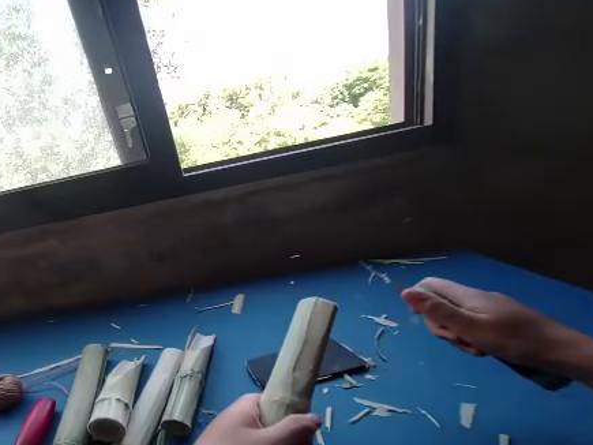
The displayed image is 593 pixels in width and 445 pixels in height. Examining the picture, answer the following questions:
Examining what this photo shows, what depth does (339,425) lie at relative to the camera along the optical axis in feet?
1.34

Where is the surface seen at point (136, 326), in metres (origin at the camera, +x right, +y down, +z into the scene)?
(-0.234, 0.213, 0.631)

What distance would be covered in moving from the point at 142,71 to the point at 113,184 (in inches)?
8.99

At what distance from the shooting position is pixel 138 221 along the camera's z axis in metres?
0.74

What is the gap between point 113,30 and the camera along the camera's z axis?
0.66 metres

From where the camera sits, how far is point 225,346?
55.8 cm

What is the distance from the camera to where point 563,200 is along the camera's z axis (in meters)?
0.90

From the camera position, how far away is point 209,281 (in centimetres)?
79.7

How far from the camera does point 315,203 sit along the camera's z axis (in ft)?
2.69

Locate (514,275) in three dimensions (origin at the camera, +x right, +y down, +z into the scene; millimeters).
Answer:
(292, 113, 809)

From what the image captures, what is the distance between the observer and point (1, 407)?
0.40 metres

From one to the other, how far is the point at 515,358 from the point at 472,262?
50.0cm

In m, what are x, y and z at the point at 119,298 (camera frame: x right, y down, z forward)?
(-0.315, 0.182, 0.756)

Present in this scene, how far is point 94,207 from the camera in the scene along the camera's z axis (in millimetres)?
708
